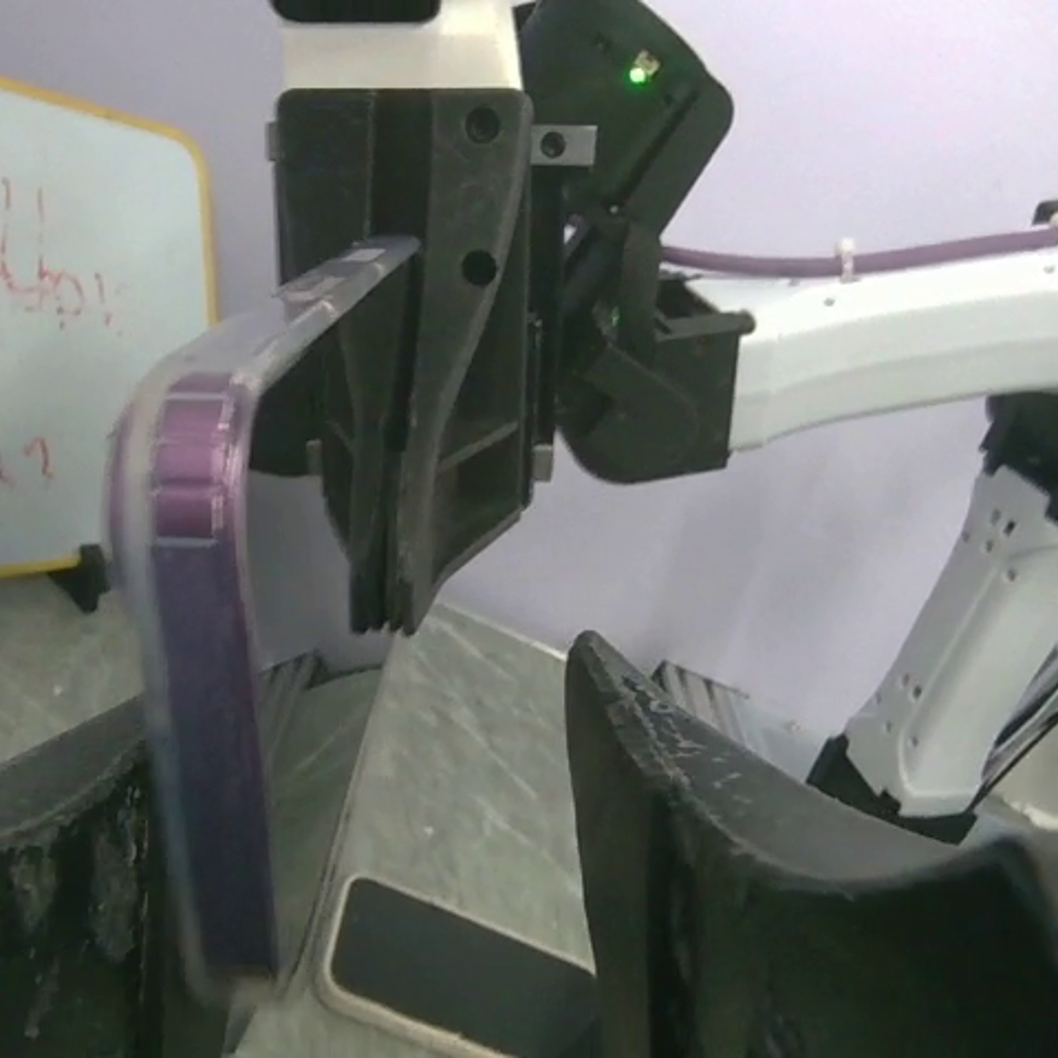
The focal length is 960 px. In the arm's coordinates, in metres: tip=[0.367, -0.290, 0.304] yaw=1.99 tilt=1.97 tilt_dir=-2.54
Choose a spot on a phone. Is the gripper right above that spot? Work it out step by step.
Phone: at (428, 975)
Where the gripper would land: below the picture
Error right in the picture ≈ 0.115 m
Error up in the picture ≈ 0.190 m
Picture right, in the arm's axes = (cos(yaw), sin(yaw)) = (cos(1.99), sin(1.99)) = (-0.407, 0.913)
Picture up, in the arm's axes = (-sin(yaw), cos(yaw)) = (-0.913, -0.407)
Move = error right × picture right + error up × picture up = 0.115 × (-0.407, 0.913) + 0.190 × (-0.913, -0.407) = (-0.220, 0.028) m
Goal = tip + move = (0.367, -0.290) + (-0.220, 0.028) = (0.147, -0.262) m
Distance to move = √((-0.220)² + 0.028²) = 0.222 m
Lined up (within 0.02 m)? 0.222 ≥ 0.02, so no
